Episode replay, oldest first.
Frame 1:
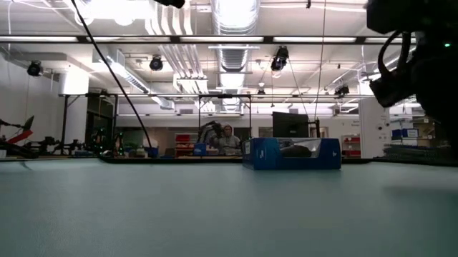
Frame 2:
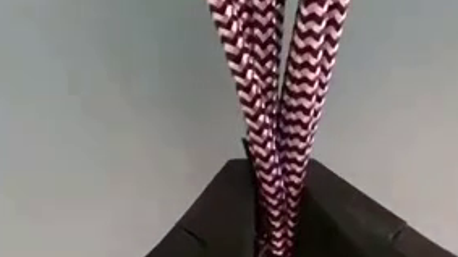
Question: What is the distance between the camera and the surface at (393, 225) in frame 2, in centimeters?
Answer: About 7.7 centimetres.

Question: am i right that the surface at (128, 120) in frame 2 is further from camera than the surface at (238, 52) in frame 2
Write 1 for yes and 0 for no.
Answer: 1

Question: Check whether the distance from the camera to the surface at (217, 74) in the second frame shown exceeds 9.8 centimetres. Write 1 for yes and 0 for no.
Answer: 1

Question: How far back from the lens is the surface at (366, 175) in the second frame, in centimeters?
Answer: About 14.1 centimetres.

